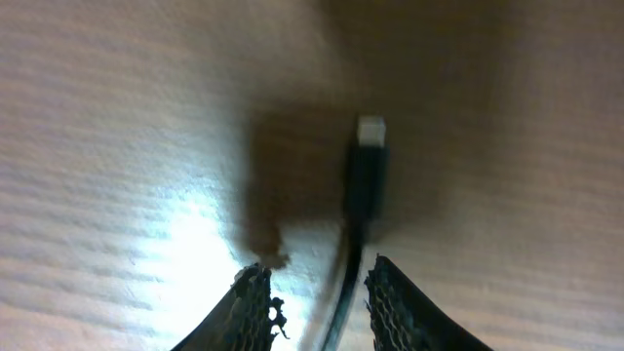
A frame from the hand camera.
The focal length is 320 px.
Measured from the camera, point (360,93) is 3.9 in away.
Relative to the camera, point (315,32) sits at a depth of 3.7 in.
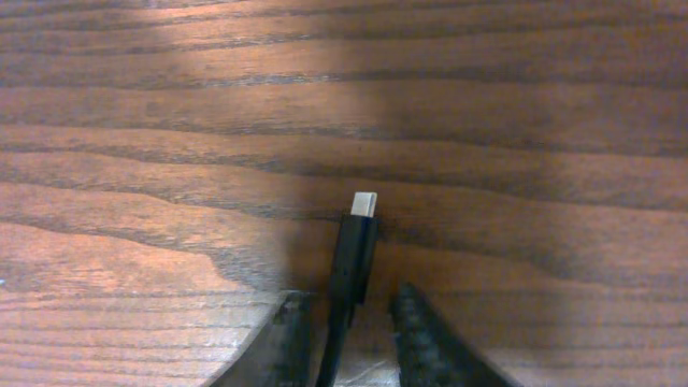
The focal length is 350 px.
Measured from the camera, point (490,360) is 3.7 in away.
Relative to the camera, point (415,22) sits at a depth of 3.9 in.
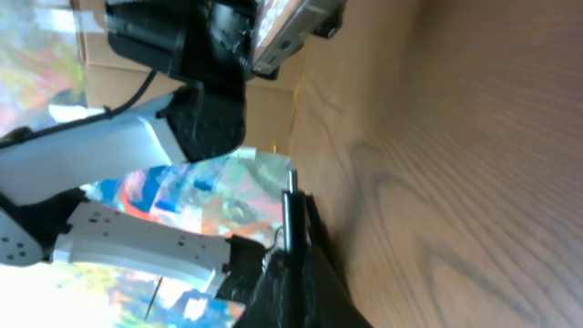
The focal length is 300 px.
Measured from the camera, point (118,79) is 32.1 in away.
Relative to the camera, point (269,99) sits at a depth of 35.4 in.
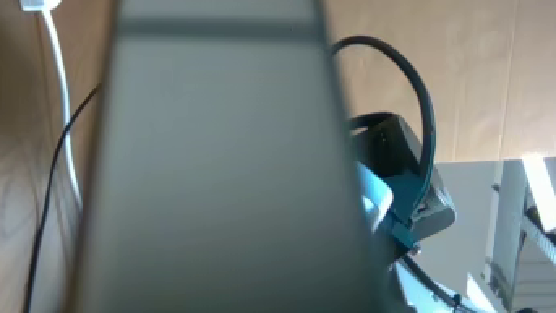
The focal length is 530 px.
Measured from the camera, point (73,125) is 23.4 in away.
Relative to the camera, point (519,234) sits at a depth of 166.3 in.
